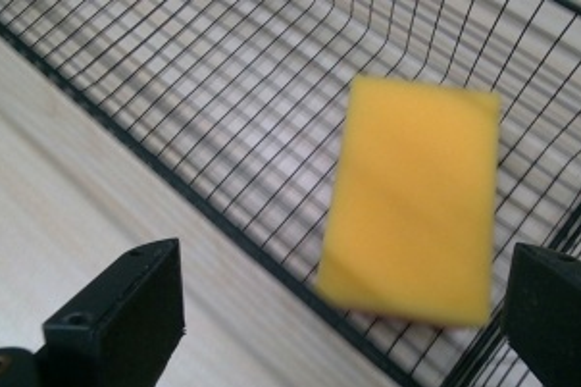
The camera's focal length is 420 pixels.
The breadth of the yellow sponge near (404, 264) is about 6.7 centimetres.
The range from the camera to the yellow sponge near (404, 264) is 16.9 centimetres.
